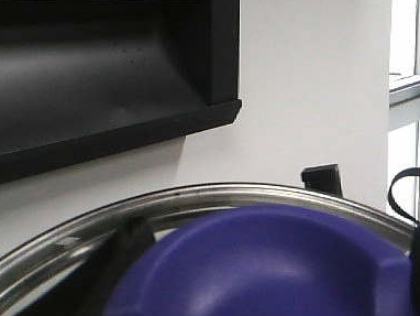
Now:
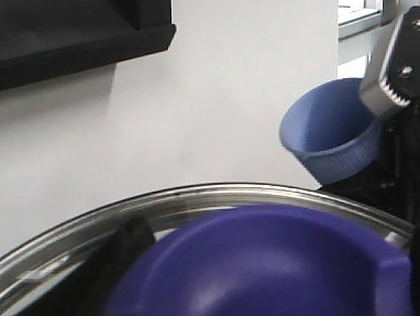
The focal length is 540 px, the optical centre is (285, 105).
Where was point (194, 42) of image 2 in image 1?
[255, 113]
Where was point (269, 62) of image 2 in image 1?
[324, 131]
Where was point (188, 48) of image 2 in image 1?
[251, 121]
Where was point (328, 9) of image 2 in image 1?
[378, 81]
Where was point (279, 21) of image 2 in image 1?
[334, 93]
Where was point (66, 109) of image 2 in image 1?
[141, 174]
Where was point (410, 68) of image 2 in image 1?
moved
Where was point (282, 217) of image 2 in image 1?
moved
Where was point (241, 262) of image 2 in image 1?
moved
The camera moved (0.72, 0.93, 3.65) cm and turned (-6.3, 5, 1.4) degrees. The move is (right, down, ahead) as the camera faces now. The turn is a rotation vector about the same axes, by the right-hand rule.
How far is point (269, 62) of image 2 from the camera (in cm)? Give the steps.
Match in image 1: (324, 131)
Lens distortion: small
With the camera's turn undone = (324, 131) rotated by (6.3, -5, -1.4) degrees = (277, 71)
Shift in y = 71 - 62 = 9 px, too small to triangulate
Estimated depth ≈ 65.9 cm
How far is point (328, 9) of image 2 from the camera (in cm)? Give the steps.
Match in image 1: (378, 81)
Lens distortion: small
With the camera's turn undone = (378, 81) rotated by (6.3, -5, -1.4) degrees = (329, 20)
Shift in y = 20 - 9 = 11 px
Pixels from centre = 20 - 105 = -85 px
Depth = (focal length · move down - pixels from centre · move ahead) / shift = (540 · 0.93 - (-85) · 3.65) / 11 = (502.2 - (-310.25)) / 11 = 812.45 / 11 = 73.9 cm
